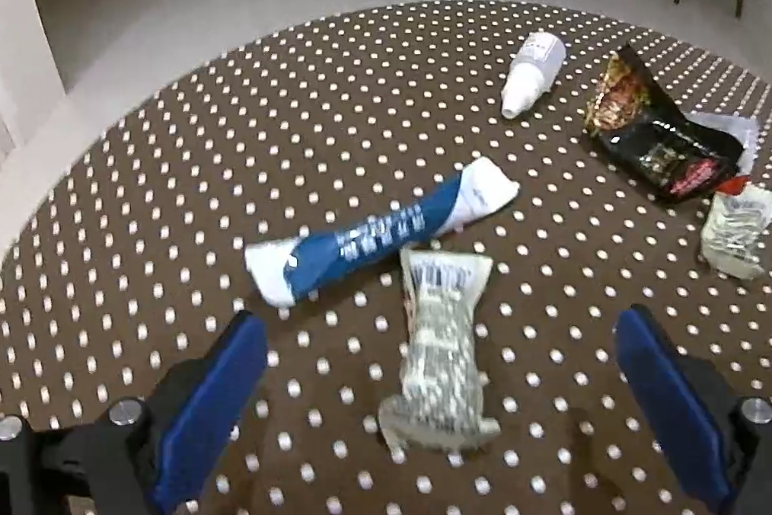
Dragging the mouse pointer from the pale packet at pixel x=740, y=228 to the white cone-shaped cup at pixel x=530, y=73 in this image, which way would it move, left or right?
left
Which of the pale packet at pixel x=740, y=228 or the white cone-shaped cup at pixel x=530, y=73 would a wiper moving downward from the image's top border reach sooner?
the white cone-shaped cup
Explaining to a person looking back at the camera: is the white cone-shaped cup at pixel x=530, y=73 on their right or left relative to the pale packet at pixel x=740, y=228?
right
